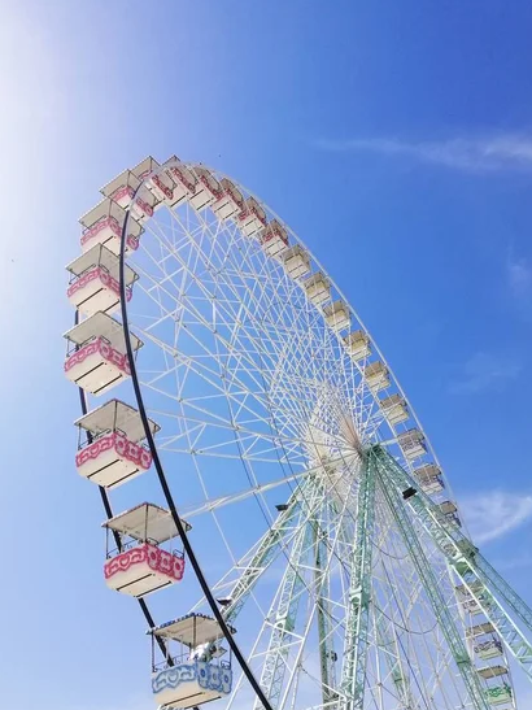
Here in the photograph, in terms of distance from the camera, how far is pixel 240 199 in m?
22.6

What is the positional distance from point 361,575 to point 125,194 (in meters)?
11.3

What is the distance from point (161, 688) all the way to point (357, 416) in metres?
10.7

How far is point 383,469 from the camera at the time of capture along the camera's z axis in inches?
785

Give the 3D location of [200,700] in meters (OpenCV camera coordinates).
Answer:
(-1.16, 6.09, 12.72)

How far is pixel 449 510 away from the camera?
2664 cm

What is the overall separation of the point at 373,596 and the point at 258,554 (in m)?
3.34

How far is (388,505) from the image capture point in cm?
1948

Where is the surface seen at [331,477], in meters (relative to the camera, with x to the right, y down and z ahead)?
(1.78, 3.32, 19.70)

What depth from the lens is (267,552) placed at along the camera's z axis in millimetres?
19188

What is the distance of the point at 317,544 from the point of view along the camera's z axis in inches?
766

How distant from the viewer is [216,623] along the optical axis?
13.6 metres

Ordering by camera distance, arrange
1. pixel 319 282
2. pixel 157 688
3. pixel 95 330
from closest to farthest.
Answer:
1. pixel 157 688
2. pixel 95 330
3. pixel 319 282

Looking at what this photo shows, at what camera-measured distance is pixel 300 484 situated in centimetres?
1843

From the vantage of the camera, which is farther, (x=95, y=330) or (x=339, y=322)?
(x=339, y=322)

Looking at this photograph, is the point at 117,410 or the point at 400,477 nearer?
the point at 117,410

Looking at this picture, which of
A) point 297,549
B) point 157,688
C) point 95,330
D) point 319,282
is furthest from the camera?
point 319,282

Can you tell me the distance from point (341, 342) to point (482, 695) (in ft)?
37.7

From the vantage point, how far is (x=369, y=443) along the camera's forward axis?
20.6 meters

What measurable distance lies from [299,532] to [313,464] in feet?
6.16

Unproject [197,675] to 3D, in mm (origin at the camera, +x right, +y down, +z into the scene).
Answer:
(-1173, 5518, 12414)

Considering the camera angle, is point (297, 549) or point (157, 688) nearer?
point (157, 688)

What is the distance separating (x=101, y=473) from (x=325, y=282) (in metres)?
12.7
